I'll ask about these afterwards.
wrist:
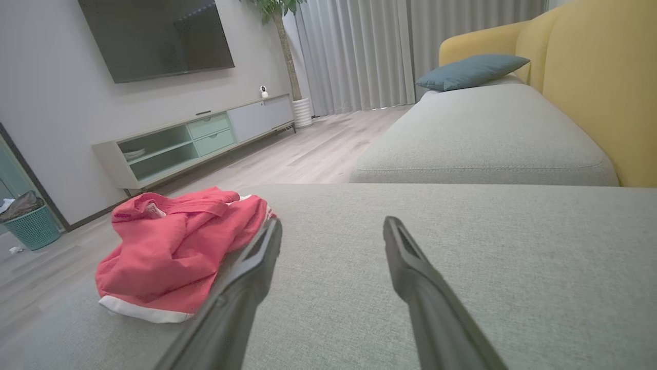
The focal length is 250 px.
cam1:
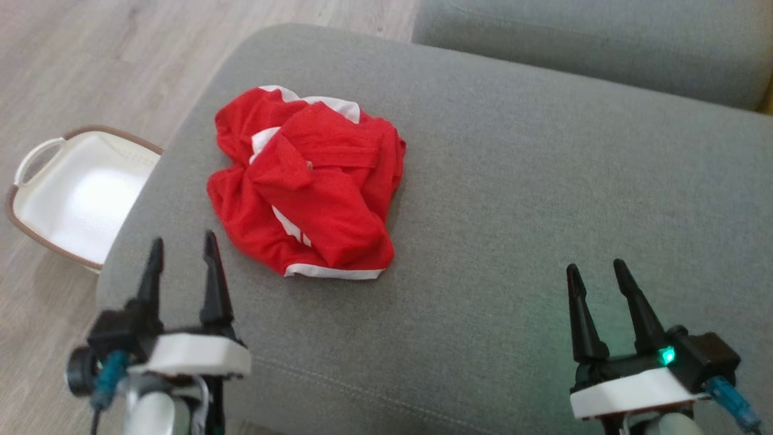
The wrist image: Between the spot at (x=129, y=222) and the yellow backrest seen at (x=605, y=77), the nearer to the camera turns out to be the spot at (x=129, y=222).
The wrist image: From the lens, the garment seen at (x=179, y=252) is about 27.8 cm away.
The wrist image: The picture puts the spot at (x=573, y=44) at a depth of 77.2 cm.
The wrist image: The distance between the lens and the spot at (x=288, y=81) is 357.5 cm.
